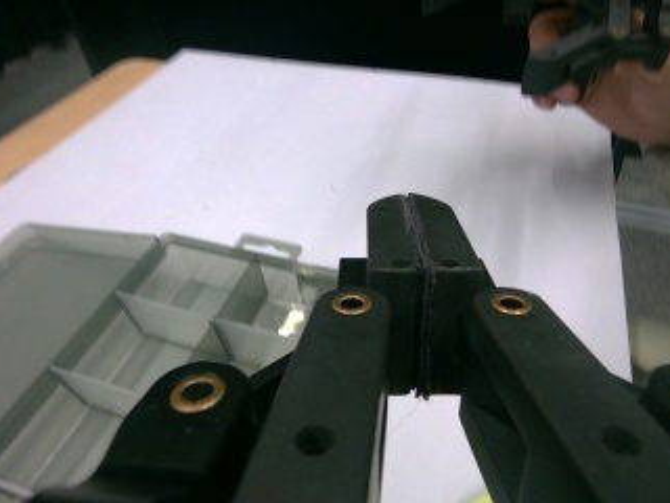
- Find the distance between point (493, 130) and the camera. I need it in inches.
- 16.5 inches
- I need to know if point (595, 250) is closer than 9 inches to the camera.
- no
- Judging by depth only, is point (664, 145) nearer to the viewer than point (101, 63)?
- yes
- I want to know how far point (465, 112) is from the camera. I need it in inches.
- 17.5 inches
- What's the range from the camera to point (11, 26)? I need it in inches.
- 85.0 inches
